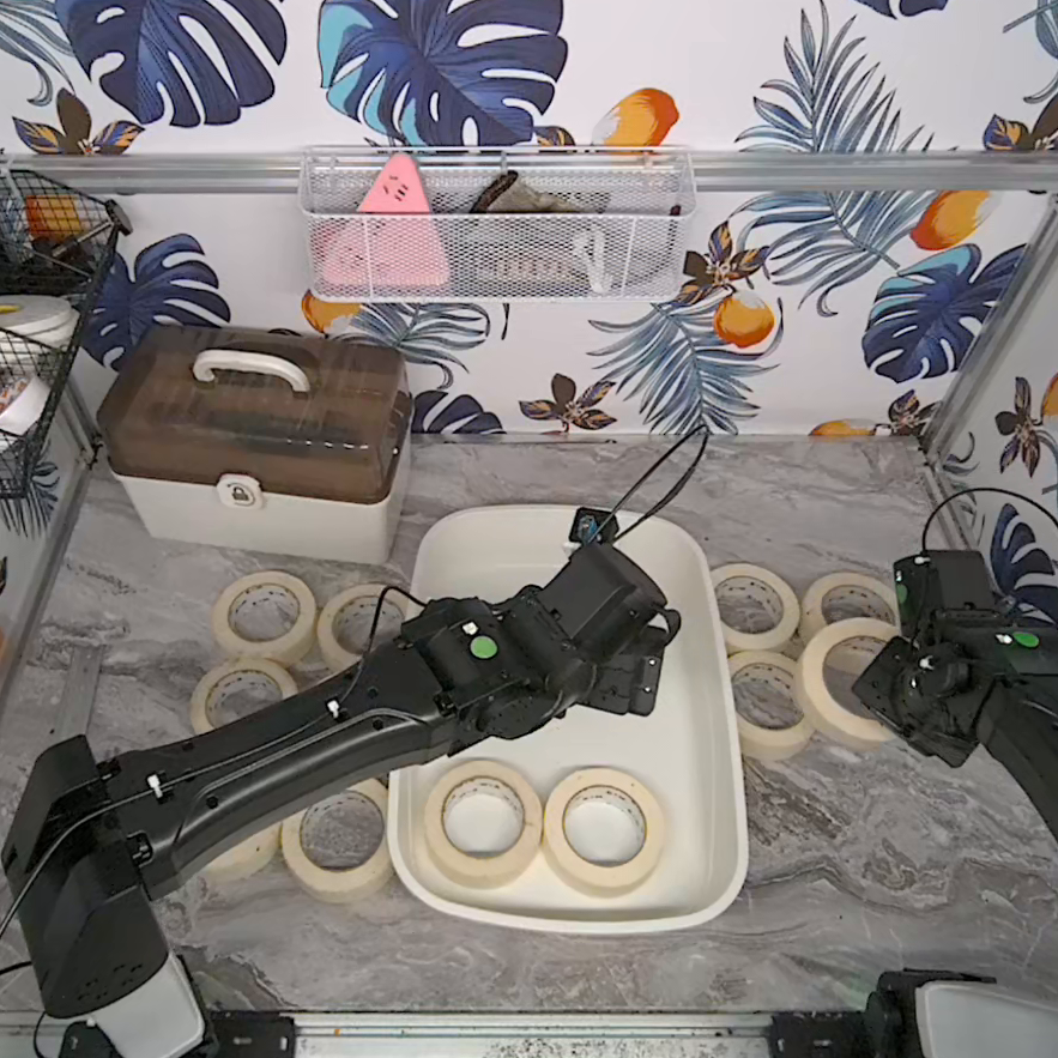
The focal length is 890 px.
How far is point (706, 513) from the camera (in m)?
1.162
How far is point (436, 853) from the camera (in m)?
0.848
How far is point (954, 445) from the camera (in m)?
1.241
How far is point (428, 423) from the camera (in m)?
1.255
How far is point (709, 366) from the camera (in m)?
1.174
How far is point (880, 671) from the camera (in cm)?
77.3
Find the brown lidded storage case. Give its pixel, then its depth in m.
(296, 447), 1.009 m
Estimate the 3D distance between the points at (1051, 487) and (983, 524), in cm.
15.3
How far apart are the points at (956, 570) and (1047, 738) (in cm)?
16.8
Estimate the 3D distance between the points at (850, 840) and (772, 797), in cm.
8.1
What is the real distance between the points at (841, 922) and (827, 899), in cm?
2.3
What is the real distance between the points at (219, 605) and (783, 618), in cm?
64.1
